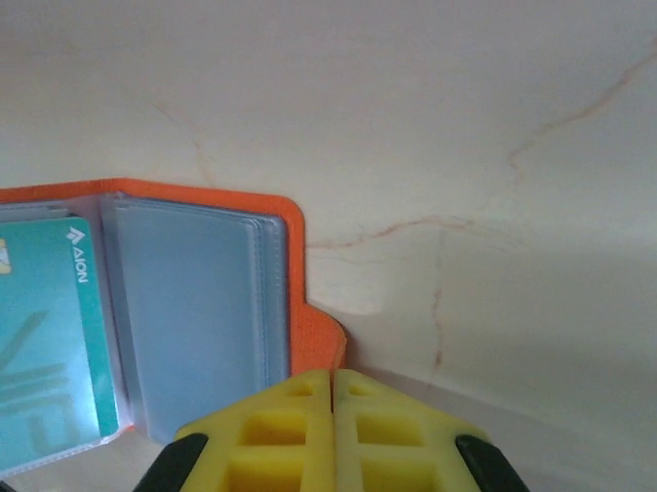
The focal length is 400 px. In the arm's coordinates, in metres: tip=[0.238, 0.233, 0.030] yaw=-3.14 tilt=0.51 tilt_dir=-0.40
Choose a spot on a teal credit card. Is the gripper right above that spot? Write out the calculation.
Teal credit card: pixel (58, 404)
Where the gripper would land: (363, 353)
Gap right in the picture ≈ -0.096 m
Gap up in the picture ≈ -0.029 m
Picture right, in the arm's axes = (cos(yaw), sin(yaw)) = (cos(-3.14), sin(-3.14)) = (-1.000, -0.002)
Picture up, in the arm's axes = (-sin(yaw), cos(yaw)) = (0.002, -1.000)
Move = gap right * picture right + gap up * picture up = -0.096 * (-1.000, -0.002) + (-0.029) * (0.002, -1.000) = (0.096, 0.029) m
Target = tip + move = (0.238, 0.233) + (0.096, 0.029) = (0.334, 0.262) m
Length of the move = sqrt(0.096^2 + 0.029^2) = 0.100 m
Lined up (within 0.02 m)? 0.100 >= 0.02, so no
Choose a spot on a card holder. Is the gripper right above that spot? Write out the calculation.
Card holder: pixel (210, 323)
Where the gripper would land: (363, 353)
Gap right in the picture ≈ -0.049 m
Gap up in the picture ≈ 0.000 m
Picture right, in the arm's axes = (cos(yaw), sin(yaw)) = (cos(-3.14), sin(-3.14)) = (-1.000, -0.002)
Picture up, in the arm's axes = (-sin(yaw), cos(yaw)) = (0.002, -1.000)
Move = gap right * picture right + gap up * picture up = -0.049 * (-1.000, -0.002) + 0.000 * (0.002, -1.000) = (0.049, 0.000) m
Target = tip + move = (0.238, 0.233) + (0.049, 0.000) = (0.287, 0.233) m
Length of the move = sqrt(0.049^2 + 0.000^2) = 0.049 m
Lined up (within 0.02 m)? 0.049 >= 0.02, so no
